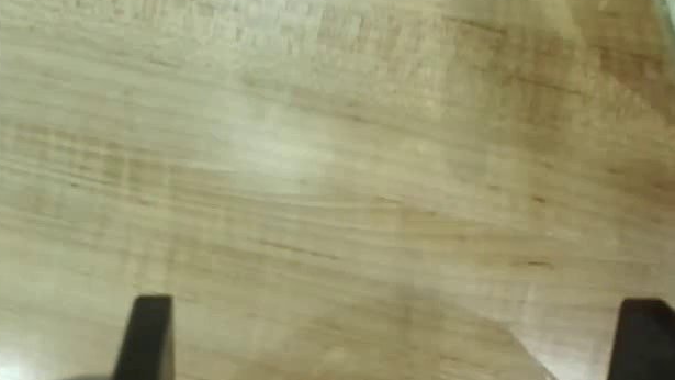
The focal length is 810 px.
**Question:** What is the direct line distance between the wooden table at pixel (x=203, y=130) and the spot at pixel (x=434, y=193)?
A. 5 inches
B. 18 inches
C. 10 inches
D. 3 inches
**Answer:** D. 3 inches

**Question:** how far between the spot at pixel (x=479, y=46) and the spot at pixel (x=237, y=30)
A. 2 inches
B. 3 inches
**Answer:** B. 3 inches

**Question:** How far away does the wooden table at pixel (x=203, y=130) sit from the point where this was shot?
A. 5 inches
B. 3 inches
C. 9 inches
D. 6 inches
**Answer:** C. 9 inches

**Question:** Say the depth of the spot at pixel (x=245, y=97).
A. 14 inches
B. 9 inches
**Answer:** B. 9 inches

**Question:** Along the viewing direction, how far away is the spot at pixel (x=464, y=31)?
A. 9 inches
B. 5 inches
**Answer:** A. 9 inches

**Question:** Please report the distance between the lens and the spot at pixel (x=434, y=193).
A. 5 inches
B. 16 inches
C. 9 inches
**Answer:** C. 9 inches

